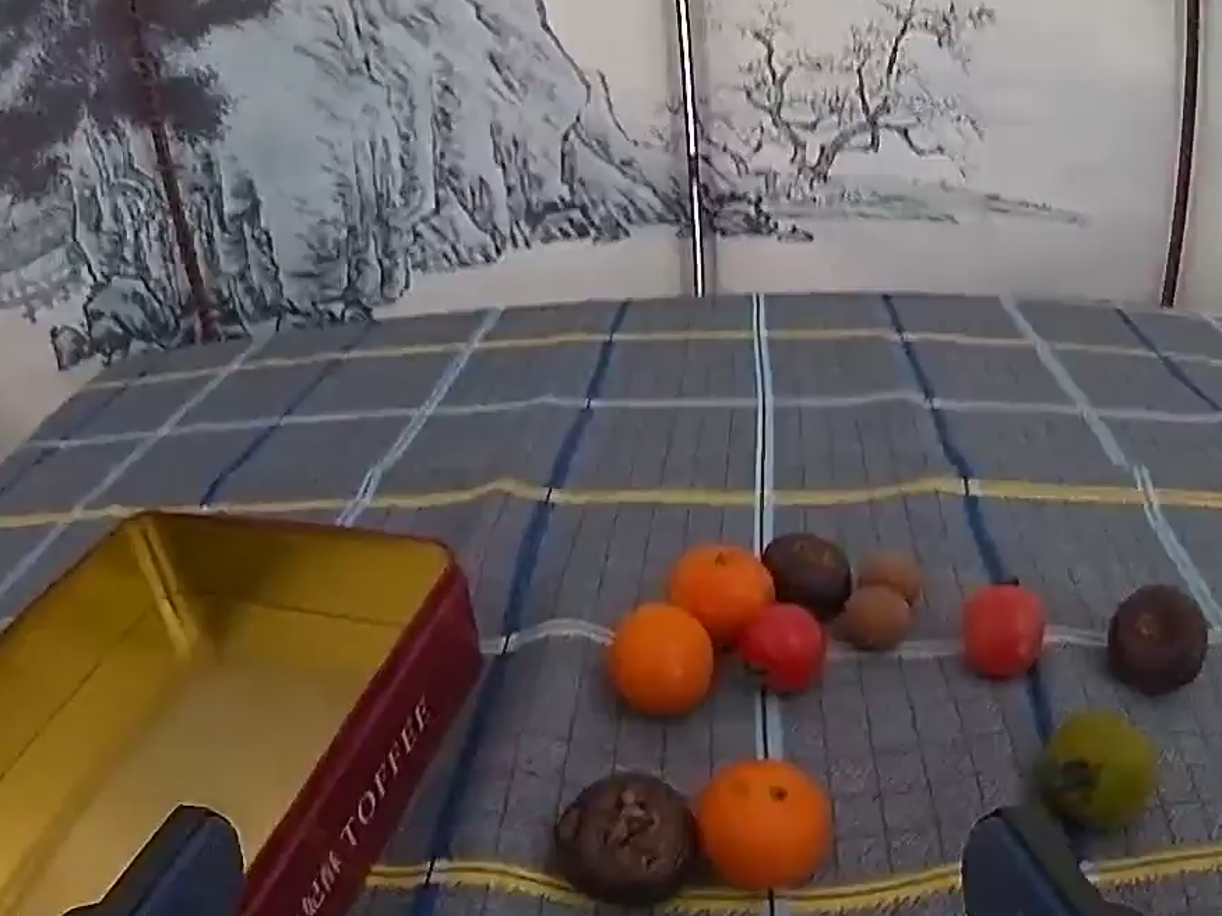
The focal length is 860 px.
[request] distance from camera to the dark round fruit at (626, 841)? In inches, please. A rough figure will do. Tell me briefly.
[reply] Estimated at 9 inches.
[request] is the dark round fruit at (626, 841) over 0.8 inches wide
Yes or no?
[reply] yes
